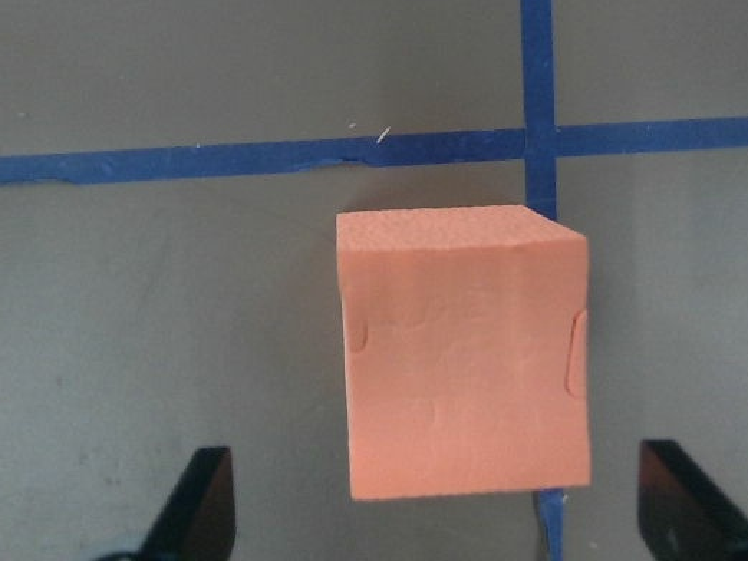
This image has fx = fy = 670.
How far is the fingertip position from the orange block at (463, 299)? 1.6 inches
